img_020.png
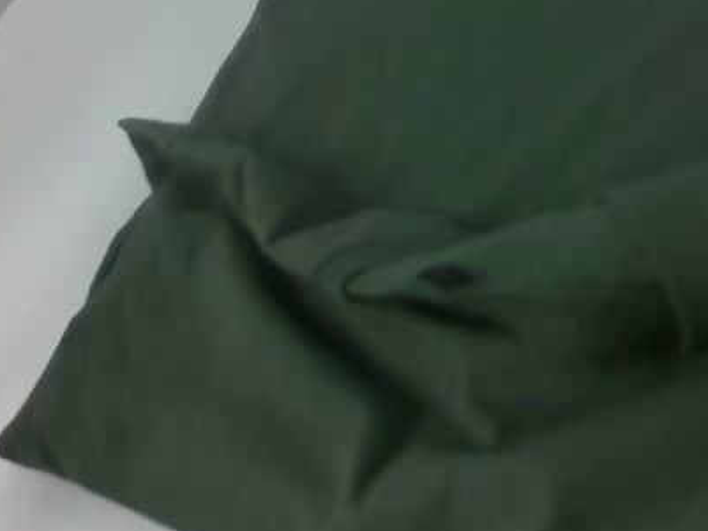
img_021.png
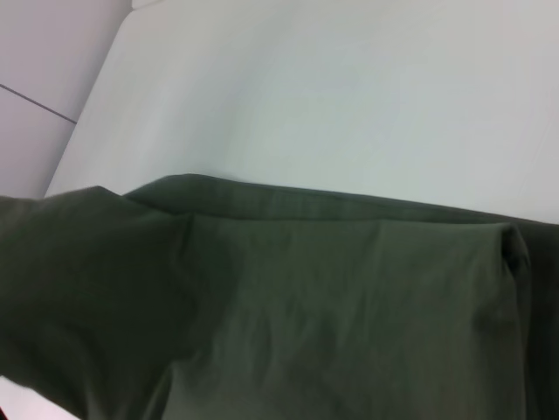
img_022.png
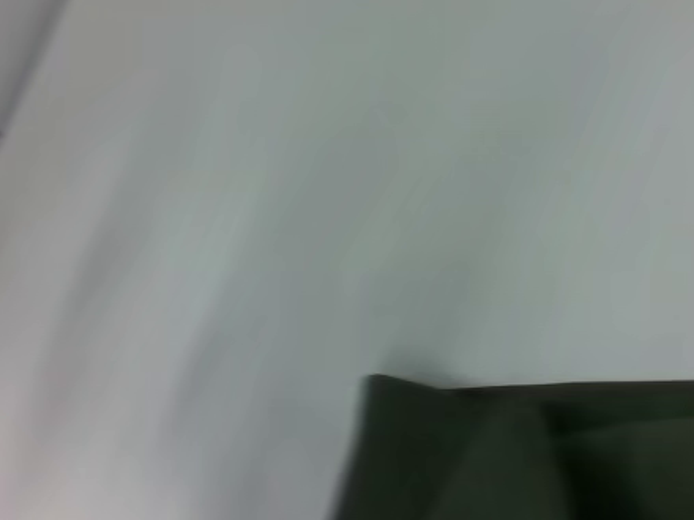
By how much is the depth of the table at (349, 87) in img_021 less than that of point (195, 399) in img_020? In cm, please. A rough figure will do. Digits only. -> 7
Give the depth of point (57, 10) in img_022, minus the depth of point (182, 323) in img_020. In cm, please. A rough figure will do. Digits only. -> 36
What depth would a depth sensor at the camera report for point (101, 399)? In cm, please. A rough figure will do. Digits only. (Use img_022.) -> 59
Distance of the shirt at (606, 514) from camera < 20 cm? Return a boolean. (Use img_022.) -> false
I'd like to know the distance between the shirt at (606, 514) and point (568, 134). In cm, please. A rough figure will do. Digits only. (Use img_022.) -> 16
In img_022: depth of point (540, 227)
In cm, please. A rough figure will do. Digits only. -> 40
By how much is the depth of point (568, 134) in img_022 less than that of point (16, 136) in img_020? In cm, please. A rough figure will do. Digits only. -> 34
